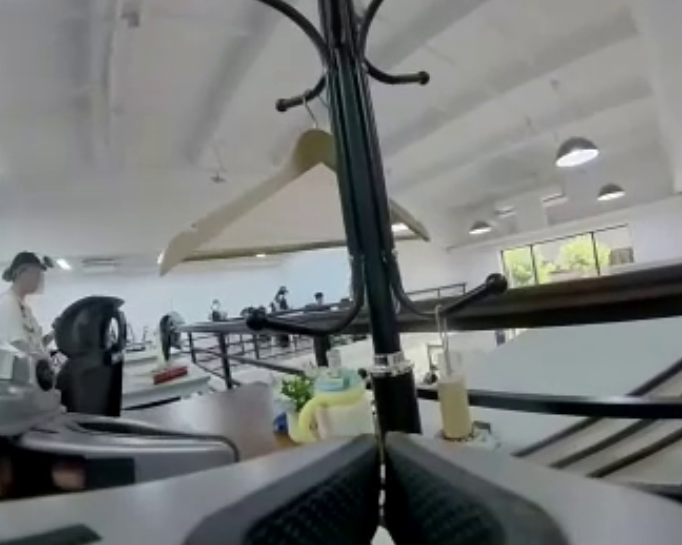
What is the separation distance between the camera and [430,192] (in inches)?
220.93

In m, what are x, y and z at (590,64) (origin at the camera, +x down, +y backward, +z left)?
(-2.503, -2.690, -2.833)

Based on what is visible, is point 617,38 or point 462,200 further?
point 462,200

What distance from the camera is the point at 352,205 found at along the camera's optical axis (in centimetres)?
35.5

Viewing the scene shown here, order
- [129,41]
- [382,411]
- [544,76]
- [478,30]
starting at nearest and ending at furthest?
[382,411]
[129,41]
[478,30]
[544,76]

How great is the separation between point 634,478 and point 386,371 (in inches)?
87.21

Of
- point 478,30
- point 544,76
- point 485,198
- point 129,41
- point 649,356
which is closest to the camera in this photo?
point 649,356

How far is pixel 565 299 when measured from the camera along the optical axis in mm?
465

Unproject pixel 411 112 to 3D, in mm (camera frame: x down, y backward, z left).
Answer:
(-2137, -3923, -897)

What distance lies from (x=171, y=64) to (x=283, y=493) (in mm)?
3766

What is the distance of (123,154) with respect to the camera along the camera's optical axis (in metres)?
3.812

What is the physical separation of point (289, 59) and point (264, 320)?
3509 millimetres

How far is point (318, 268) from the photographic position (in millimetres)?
5017

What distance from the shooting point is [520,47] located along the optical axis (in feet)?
8.983

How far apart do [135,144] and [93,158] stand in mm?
642

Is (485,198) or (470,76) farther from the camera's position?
(485,198)

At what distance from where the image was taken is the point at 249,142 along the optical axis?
4.241 meters

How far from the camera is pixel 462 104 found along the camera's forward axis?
12.243ft

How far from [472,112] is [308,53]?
2.315m

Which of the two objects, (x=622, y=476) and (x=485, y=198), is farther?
(x=485, y=198)

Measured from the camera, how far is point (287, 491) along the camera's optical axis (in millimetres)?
69

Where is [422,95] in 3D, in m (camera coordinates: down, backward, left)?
(-2.229, -3.628, -0.969)

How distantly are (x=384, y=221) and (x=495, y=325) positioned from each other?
1.254 ft
